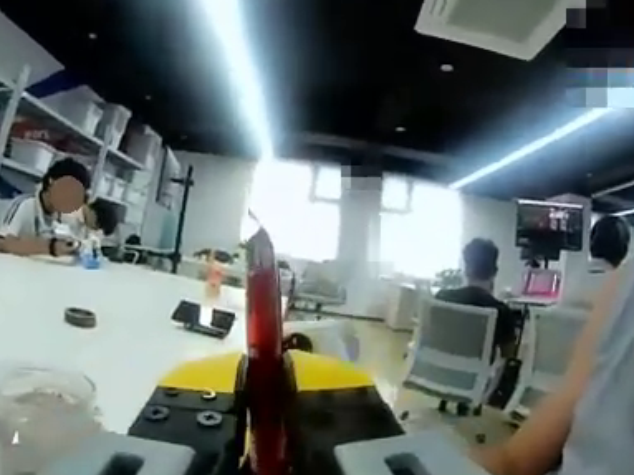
<question>Where along the depth axis is the thin red coffee stick pouch at (262,338), counting from the camera?</question>
<answer>0.10 m</answer>
<question>From the camera, how far is the point at (552,153)?</question>
<answer>3.86 m</answer>
<question>Work out which of the point at (38,129) and the point at (184,139) is closer to the camera.</question>
<answer>The point at (38,129)</answer>
<question>Is the point at (505,341) nearer the camera than the point at (206,156), or is it the reverse?</question>
<answer>The point at (505,341)</answer>
<question>Find the depth of the point at (307,245).</question>
<answer>5.60 m</answer>
<question>how about the point at (441,176), is it farther than 2 m from the camera
Write 1 for yes and 0 for no.</question>
<answer>1</answer>
